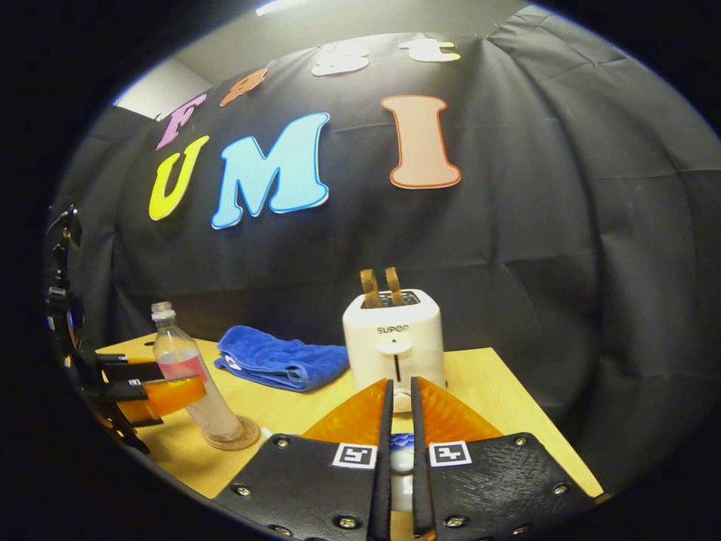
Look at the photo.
(1) Taking the spot at (526, 228) as the closer one, how much farther is the spot at (303, 200)?
Solution: about 3.8 inches
(2) Taking the spot at (250, 423) as the closer one, how much farther is the spot at (194, 324)?
Solution: about 13.9 inches
(3) Taking the spot at (395, 450) as the closer one, how much farther is the spot at (317, 298)?
Solution: about 17.7 inches
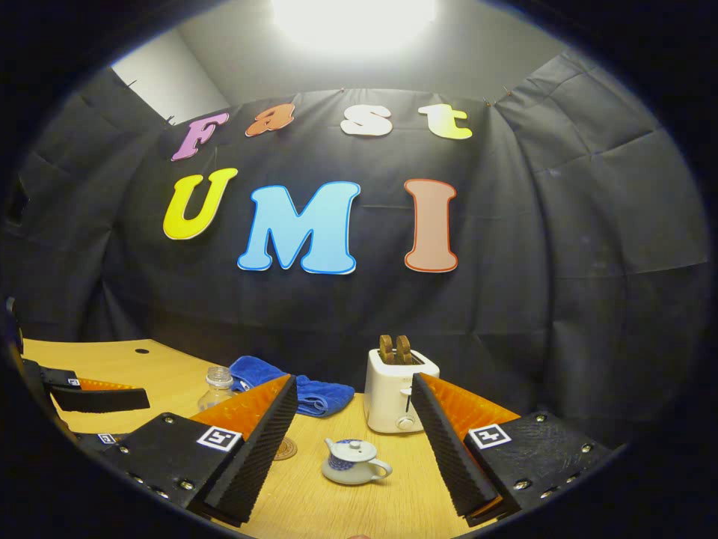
(4) Taking the spot at (314, 424) as the closer one, how much farther is the spot at (298, 142)?
Solution: about 14.1 inches
(5) Taking the round coaster at pixel (285, 448) as the closer one, how much farther is the spot at (484, 163)?
Solution: about 17.0 inches
